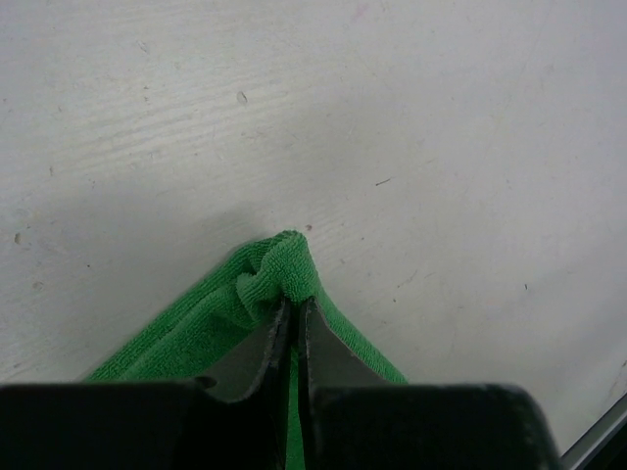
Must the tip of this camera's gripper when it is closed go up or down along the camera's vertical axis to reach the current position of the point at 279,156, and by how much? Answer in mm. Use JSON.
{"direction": "up", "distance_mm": 62}

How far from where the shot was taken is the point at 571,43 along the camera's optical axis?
0.254m

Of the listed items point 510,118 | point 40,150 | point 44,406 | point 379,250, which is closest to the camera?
point 44,406

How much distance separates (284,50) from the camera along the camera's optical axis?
171mm

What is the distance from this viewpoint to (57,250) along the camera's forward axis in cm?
14.2

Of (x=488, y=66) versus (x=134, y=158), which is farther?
(x=488, y=66)

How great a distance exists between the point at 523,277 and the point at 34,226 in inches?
10.88

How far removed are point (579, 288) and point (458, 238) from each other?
0.452ft

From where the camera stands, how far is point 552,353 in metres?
0.288

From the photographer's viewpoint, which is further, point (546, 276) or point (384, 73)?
point (546, 276)

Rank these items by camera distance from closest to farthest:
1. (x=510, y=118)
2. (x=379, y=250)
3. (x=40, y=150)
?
(x=40, y=150) < (x=379, y=250) < (x=510, y=118)

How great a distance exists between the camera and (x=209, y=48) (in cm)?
15.7

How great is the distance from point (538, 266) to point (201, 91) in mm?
245

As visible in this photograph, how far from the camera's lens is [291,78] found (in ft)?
0.570

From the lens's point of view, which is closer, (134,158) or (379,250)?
(134,158)

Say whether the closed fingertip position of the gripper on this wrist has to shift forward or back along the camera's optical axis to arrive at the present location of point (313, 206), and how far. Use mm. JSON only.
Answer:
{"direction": "forward", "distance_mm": 38}

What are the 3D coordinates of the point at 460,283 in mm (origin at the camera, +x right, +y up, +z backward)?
(88, -28, -236)

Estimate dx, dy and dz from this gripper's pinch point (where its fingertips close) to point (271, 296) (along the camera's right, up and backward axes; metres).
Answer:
(-0.011, 0.002, -0.001)

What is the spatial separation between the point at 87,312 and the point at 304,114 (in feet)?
0.410

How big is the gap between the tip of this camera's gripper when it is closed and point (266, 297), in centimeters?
1.2

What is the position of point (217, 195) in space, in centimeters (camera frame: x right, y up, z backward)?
(-4.5, 1.9, -16.6)

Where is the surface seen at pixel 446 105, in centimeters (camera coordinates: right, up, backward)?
(7.1, 7.5, -21.4)

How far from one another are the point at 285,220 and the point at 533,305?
19.9cm

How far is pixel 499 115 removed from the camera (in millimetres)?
233

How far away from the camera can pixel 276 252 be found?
0.150 m

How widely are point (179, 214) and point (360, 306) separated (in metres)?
0.104

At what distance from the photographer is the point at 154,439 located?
3.1cm
